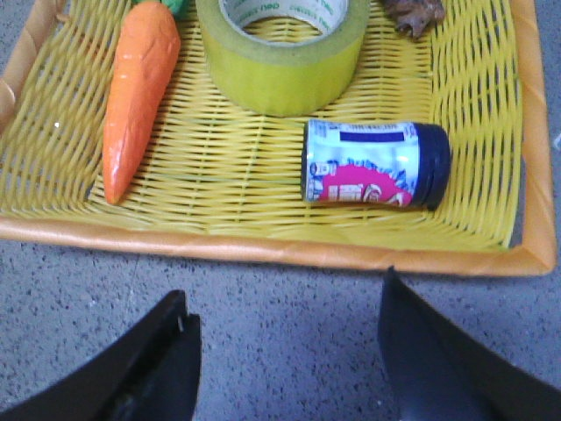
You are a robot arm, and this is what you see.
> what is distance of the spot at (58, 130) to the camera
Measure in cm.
about 25.7 cm
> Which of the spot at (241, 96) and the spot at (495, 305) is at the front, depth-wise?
the spot at (495, 305)
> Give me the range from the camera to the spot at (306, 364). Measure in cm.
about 23.9 cm
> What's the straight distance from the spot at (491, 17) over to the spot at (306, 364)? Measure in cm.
about 23.7 cm
